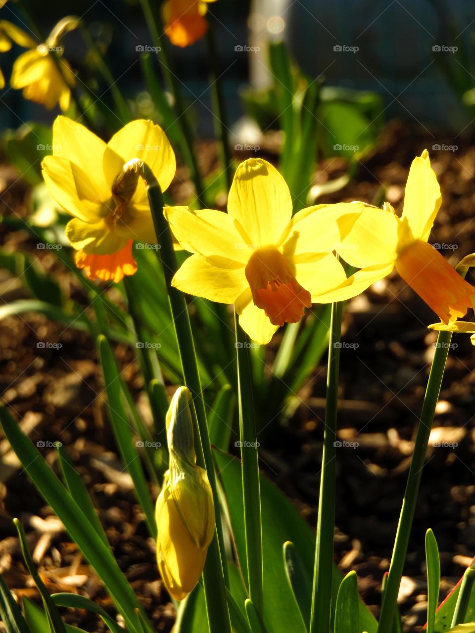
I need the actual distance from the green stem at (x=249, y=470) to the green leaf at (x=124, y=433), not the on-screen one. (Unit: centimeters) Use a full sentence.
The distance of the green stem at (x=249, y=470) from the green leaf at (x=124, y=433) is about 10.3 cm.
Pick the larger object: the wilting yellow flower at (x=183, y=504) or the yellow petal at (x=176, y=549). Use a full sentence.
Physically, out of the yellow petal at (x=176, y=549) and the wilting yellow flower at (x=183, y=504), the larger is the wilting yellow flower.
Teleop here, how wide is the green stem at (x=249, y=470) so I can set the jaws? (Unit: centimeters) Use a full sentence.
To grasp the green stem at (x=249, y=470), the gripper must open about 0.6 cm.
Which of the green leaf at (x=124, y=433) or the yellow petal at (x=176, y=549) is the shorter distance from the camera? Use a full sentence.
Between the green leaf at (x=124, y=433) and the yellow petal at (x=176, y=549), the one closer to the camera is the yellow petal.
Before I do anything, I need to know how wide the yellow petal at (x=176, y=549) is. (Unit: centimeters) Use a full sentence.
In reality, the yellow petal at (x=176, y=549) is 1.6 cm wide.
